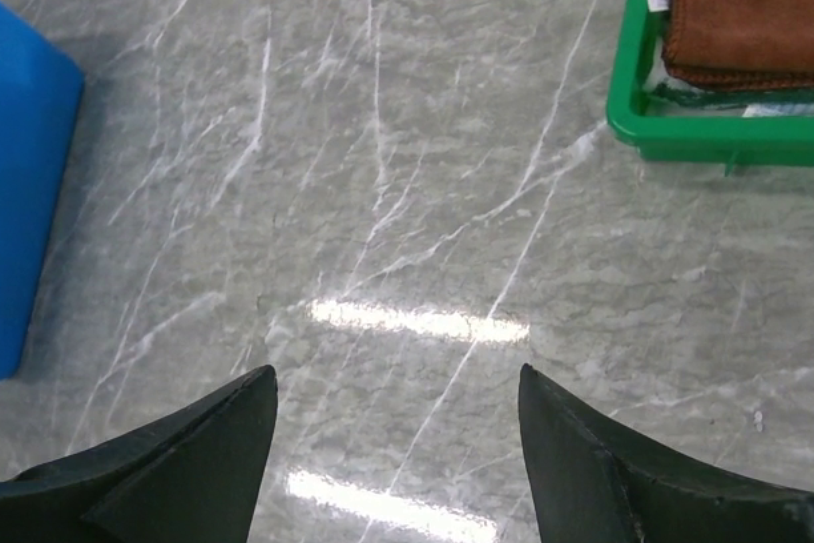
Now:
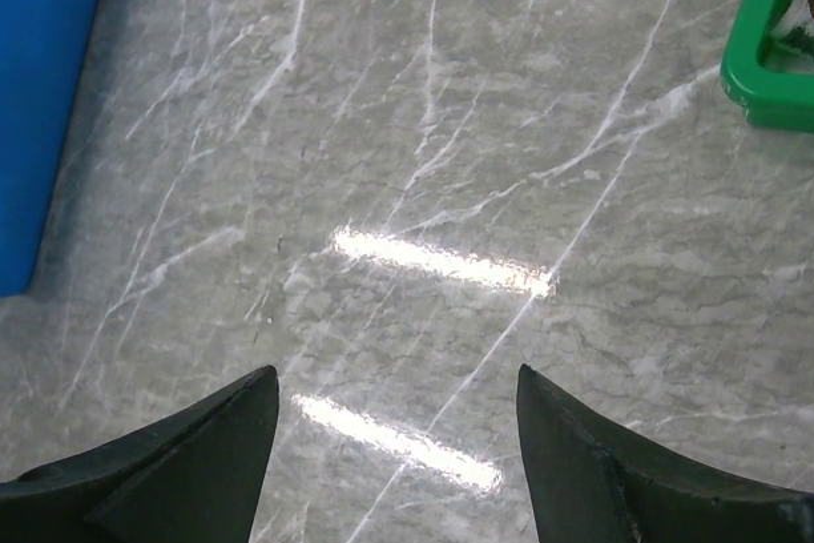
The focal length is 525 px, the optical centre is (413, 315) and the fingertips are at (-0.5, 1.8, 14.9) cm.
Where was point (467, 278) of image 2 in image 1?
[428, 312]
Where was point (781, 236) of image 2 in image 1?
[682, 245]
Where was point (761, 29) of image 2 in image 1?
[630, 86]
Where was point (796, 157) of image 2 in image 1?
[683, 182]
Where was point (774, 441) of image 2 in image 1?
[704, 418]
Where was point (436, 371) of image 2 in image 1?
[410, 398]
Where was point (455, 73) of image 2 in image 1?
[400, 141]
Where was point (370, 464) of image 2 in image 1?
[358, 493]
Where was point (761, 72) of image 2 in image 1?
[636, 118]
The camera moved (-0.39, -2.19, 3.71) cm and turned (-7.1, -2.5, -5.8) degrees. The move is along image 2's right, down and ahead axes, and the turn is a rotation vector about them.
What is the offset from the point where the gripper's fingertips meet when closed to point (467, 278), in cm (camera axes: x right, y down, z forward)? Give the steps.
Same point in image 1: (428, 312)
Lens distortion: small
Without the rotation = (428, 312) rotated by (7.1, 2.5, 5.8) degrees = (455, 249)
Shift in y = 249 − 278 = -29 px
Pixels from centre = 249 − 315 = -66 px
Depth = (focal length × move down − pixels from centre × move ahead) / shift = (525 × (-2.19) − (-66) × 3.71) / (-29) = (-1149.75 − (-244.86)) / (-29) = -904.89 / (-29) = 31.2 cm
Right of the camera = (x − centre x) × depth / focal length = (467 − 413) × 31.2 / 525 = 3.2 cm
Down from the camera = (y − centre y) × depth / focal length = (278 − 315) × 31.2 / 525 = -2.2 cm
From the fingertips = (right, down, depth) − fingertips = (3.2, -2.2, 31.2) − (-0.5, 1.8, 14.9) = (3.7, -4.0, 16.3) cm
If I closed now, would that point be between the fingertips? no
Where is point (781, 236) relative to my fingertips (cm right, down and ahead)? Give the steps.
Same point in image 1: (682, 245)
Lens distortion: small
Without the rotation = (682, 245) rotated by (7.1, 2.5, 5.8) degrees = (727, 205)
Shift in x = 727 − 781 = -54 px
Pixels from centre = 727 − 413 = 314 px
Depth = (focal length × move right − pixels from centre × move ahead) / shift = (525 × (-0.39) − 314 × 3.71) / (-54) = (-204.75 − 1164.94) / (-54) = -1369.69 / (-54) = 25.4 cm
Right of the camera ≈ 18.0 cm
Down from the camera ≈ -3.9 cm
From the fingertips = (right, down, depth) − fingertips = (18.0, -3.9, 25.4) − (-0.5, 1.8, 14.9) = (18.5, -5.7, 10.5) cm
If I closed now, would that point be between the fingertips? no
